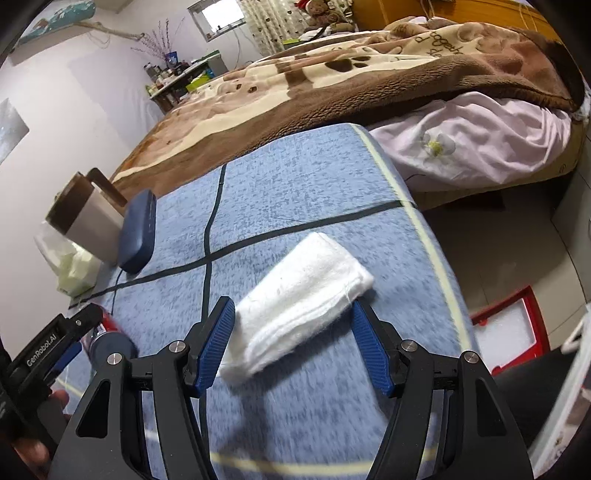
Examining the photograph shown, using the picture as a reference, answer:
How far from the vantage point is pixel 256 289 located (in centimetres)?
12.8

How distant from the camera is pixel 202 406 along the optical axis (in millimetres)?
115

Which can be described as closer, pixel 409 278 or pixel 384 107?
pixel 409 278

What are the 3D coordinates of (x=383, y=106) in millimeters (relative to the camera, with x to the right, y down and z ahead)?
(148, -217, 289)

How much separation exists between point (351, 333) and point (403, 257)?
55 mm

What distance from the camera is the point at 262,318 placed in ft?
0.383

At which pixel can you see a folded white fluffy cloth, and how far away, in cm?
(301, 301), 11.8 cm

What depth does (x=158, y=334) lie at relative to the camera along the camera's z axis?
0.163 meters

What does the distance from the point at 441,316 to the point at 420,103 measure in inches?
14.18

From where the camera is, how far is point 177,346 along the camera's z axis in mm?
74

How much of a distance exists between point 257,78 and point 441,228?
0.833 m

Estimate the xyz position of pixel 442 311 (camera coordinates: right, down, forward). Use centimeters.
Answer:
(8.3, 3.6, 9.9)

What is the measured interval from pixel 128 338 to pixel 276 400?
0.149m

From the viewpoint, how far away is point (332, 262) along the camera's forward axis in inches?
4.84

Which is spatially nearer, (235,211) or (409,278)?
(409,278)

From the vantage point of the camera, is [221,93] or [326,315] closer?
[326,315]

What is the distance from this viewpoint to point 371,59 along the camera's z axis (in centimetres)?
47.2

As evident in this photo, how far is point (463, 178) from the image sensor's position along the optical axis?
285 mm
